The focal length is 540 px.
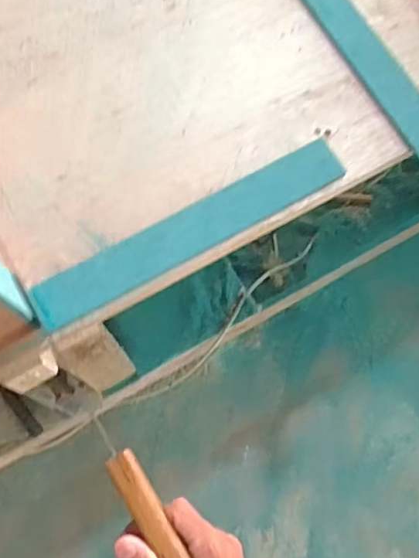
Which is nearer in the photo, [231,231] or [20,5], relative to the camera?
[231,231]

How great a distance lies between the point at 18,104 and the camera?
63.4 centimetres

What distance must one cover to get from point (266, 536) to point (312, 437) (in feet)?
0.796

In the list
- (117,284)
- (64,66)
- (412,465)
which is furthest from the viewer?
(412,465)

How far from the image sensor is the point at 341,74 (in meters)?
0.639

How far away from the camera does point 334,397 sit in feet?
4.312

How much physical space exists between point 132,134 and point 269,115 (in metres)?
0.159

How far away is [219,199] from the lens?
1.919 feet

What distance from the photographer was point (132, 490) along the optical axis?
0.426 meters

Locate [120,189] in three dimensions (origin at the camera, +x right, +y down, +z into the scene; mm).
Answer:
(-98, -99, 597)

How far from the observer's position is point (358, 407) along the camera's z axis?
1.306 metres

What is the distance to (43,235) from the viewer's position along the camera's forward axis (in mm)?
581

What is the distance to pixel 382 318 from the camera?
135.1 cm

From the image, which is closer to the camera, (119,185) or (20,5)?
(119,185)

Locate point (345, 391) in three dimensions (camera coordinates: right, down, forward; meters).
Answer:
(0.334, 0.275, 1.318)

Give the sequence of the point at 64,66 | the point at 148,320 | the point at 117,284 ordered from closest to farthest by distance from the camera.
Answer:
1. the point at 117,284
2. the point at 64,66
3. the point at 148,320

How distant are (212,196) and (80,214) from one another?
0.470ft

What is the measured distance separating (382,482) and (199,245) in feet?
3.121

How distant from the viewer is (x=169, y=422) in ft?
4.189

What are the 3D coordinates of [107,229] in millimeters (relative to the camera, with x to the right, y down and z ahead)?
(-110, -53, 581)

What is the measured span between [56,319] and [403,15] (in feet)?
1.828

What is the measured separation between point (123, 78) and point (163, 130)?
0.090 meters
